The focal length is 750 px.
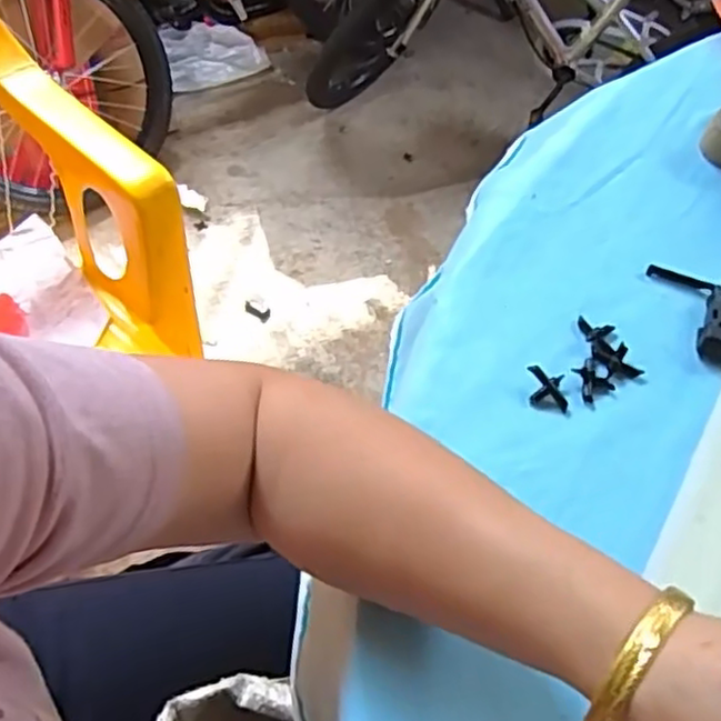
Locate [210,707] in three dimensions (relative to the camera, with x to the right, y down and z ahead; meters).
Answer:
(-0.098, 0.219, 0.505)

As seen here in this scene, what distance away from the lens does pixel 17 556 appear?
0.24m

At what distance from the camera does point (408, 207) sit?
1.59 meters

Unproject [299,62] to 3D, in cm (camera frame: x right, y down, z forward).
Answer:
(-16.0, -77.4, 186.5)

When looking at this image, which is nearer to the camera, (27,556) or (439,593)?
(27,556)

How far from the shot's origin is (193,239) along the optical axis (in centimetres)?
152.1

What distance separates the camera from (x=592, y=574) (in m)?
0.26

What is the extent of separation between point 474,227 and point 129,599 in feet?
1.28

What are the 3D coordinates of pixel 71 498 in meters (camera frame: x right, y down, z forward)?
(-0.095, 0.044, 0.248)

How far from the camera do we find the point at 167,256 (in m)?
0.79

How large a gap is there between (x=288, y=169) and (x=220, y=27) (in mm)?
503

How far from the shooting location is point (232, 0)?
65.52 inches

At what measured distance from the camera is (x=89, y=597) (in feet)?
1.93

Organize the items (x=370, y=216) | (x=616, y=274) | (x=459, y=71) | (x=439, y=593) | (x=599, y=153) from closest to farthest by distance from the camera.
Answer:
1. (x=439, y=593)
2. (x=616, y=274)
3. (x=599, y=153)
4. (x=370, y=216)
5. (x=459, y=71)

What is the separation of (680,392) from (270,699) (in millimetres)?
318

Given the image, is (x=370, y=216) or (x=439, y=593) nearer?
(x=439, y=593)

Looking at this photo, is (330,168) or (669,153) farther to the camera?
(330,168)

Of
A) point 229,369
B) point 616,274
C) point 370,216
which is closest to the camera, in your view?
point 229,369

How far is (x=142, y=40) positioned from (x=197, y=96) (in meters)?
0.24

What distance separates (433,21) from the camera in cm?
198.8

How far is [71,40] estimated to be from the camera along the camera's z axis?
4.751 ft

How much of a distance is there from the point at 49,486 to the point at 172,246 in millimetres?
575

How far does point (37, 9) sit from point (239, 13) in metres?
0.48
